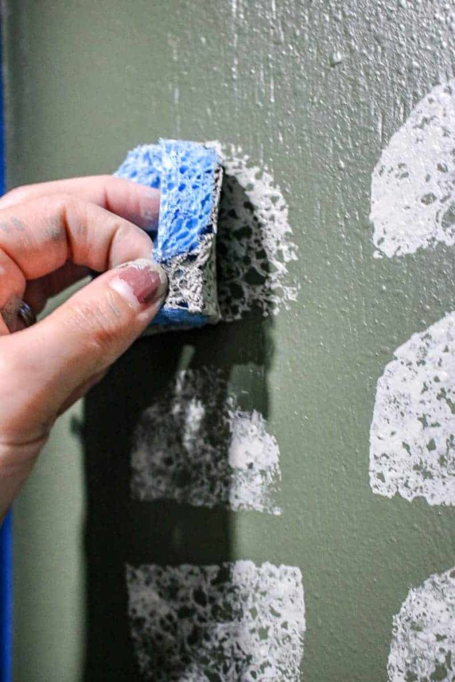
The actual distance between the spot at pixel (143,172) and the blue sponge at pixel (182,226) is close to 32 mm.
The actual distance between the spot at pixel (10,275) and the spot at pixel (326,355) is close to 95 mm.
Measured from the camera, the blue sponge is 244 mm away.
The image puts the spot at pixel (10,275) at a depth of 255 mm.
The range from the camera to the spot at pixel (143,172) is 266 mm.
